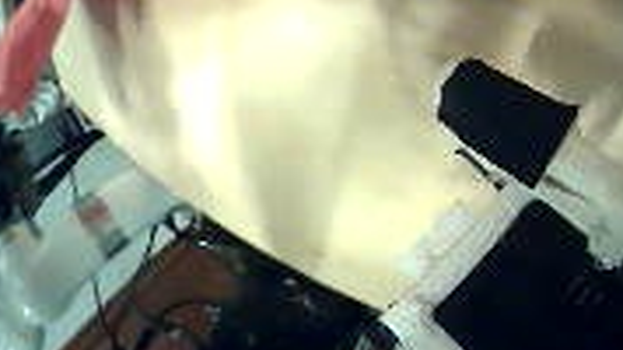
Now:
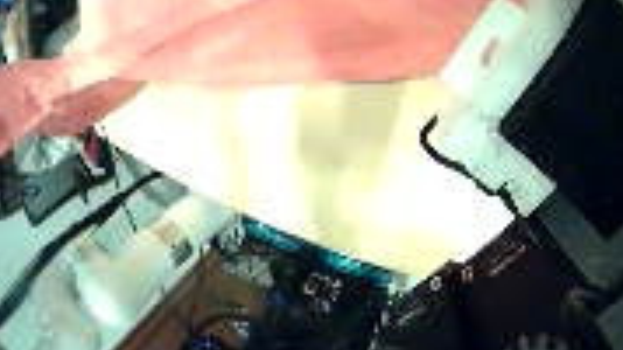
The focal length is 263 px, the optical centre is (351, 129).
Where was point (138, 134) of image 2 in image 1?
[89, 85]
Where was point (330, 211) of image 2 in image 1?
[292, 220]
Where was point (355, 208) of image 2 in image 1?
[330, 223]
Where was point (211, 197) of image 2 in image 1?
[152, 173]
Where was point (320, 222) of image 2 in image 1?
[278, 231]
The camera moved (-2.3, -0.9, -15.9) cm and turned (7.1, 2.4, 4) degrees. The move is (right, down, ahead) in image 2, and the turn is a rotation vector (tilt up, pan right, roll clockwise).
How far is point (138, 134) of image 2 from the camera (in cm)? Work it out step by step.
Same point in image 1: (89, 85)
Lens distortion: too large to triangulate
Depth ≈ 45.9 cm
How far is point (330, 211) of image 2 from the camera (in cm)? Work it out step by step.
Same point in image 1: (292, 220)
Lens distortion: small
With the camera's turn undone = (292, 220) rotated by (-7.1, -2.4, -4) degrees = (285, 264)
Shift in y = 264 - 211 = 53 px
Pixels from centre = 264 - 129 = 135 px
Depth = (focal length * move down - pixels from centre * move ahead) / shift = (263 * (-0.9) - 135 * (-15.9)) / 53 = (-236.7 - (-2146.5)) / 53 = 1909.8 / 53 = 36.0 cm
